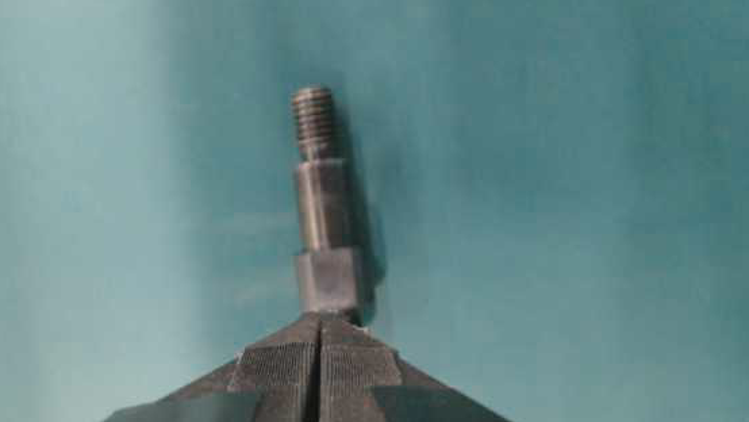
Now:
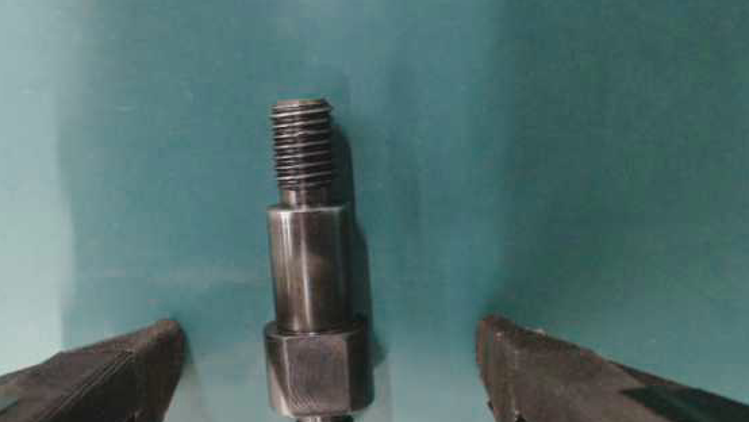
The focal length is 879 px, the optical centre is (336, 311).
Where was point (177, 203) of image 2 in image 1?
[230, 171]
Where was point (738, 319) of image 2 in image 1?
[640, 235]
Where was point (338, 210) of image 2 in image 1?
[341, 162]
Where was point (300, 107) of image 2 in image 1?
[311, 92]
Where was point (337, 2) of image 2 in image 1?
[334, 25]
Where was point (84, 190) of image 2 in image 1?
[166, 165]
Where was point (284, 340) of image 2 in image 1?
[308, 256]
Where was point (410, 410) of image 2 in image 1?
[404, 316]
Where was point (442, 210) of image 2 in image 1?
[417, 165]
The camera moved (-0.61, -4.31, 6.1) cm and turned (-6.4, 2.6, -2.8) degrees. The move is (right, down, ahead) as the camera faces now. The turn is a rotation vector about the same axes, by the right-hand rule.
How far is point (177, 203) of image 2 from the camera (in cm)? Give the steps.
Same point in image 1: (230, 171)
Lens distortion: small
With the camera's turn undone = (230, 171) rotated by (6.4, -2.6, 2.8) degrees = (196, 61)
Parallax in y = 61 - 203 = -142 px
Pixels from centre = 61 - 311 = -250 px
Depth = (focal length * move down - pixels from centre * move ahead) / parallax = (879 * (-4.31) - (-250) * 6.1) / (-142) = (-3788.49 - (-1525)) / (-142) = -2263.49 / (-142) = 15.9 cm
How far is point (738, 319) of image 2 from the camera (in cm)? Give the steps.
Same point in image 1: (640, 235)
Lens distortion: small
With the camera's turn undone = (640, 235) rotated by (6.4, -2.6, 2.8) degrees = (606, 151)
Parallax in y = 151 - 319 = -168 px
Pixels from centre = 151 - 311 = -160 px
Depth = (focal length * move down - pixels from centre * move ahead) / parallax = (879 * (-4.31) - (-160) * 6.1) / (-168) = (-3788.49 - (-976)) / (-168) = -2812.49 / (-168) = 16.7 cm
